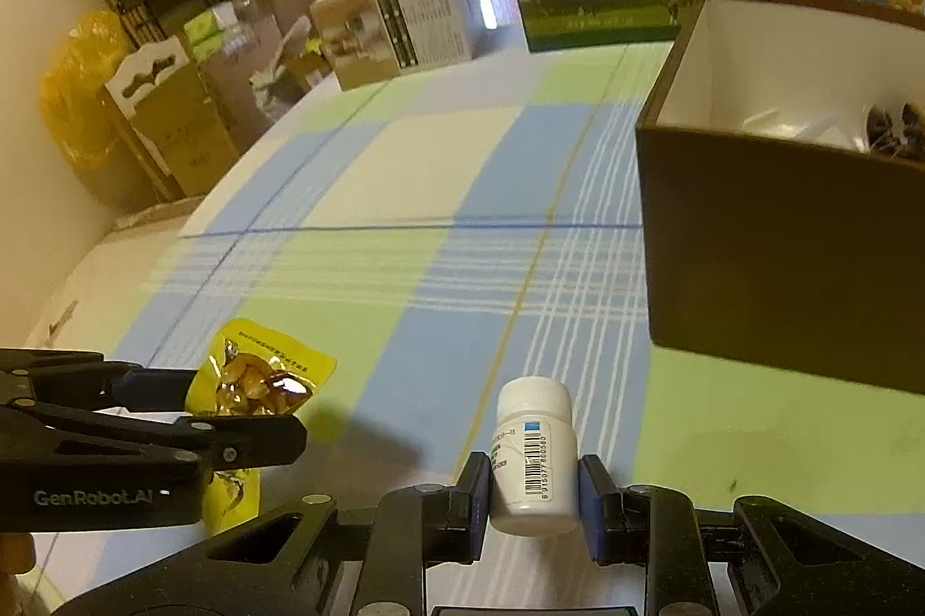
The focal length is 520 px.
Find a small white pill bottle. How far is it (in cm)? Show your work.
Pixel: (533, 452)
Opposite edges: (491, 456), (577, 456)
Apparent size = 577 - 491 = 86 px
Physical size ≈ 2.3 cm
Depth = focal length · physical size / apparent size = 520 · 2.3 / 86 = 13.9 cm
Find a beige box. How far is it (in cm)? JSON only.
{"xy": [406, 18], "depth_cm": 50.8}
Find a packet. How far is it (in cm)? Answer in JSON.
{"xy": [258, 372], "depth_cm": 18.8}
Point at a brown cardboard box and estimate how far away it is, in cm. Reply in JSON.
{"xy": [789, 254], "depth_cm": 17.5}
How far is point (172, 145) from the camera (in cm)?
101.5
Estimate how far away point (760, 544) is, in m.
0.07
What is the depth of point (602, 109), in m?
0.42
